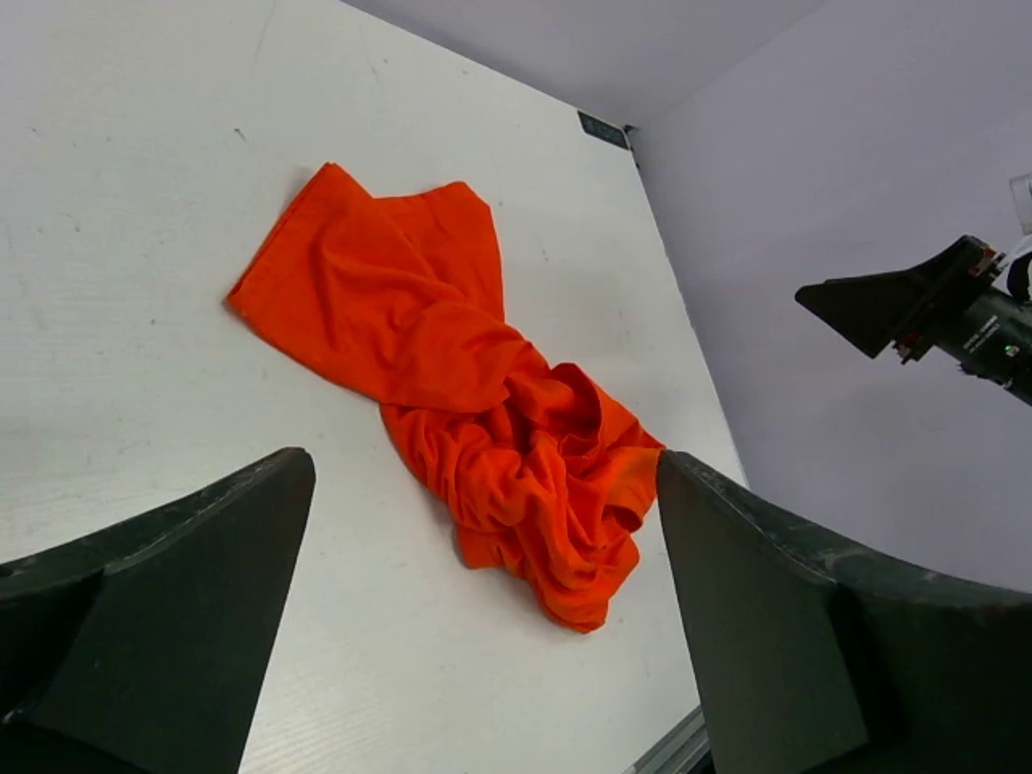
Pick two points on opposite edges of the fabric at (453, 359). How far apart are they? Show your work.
Physical span ≈ 39.7 cm
Edges: (301, 194), (638, 560)
Apparent span = √((638 − 301)² + (560 − 194)²) = 498 px
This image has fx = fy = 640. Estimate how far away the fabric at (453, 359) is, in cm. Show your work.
Depth = focal length × physical span / apparent span = 640 × 39.7 / 498 = 51.0 cm
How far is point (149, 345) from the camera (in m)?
0.36
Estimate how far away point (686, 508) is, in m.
0.13
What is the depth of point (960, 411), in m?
0.72
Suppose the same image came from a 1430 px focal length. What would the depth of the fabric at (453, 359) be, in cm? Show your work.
Depth = focal length × physical span / apparent span = 1430 × 39.7 / 498 = 114.0 cm
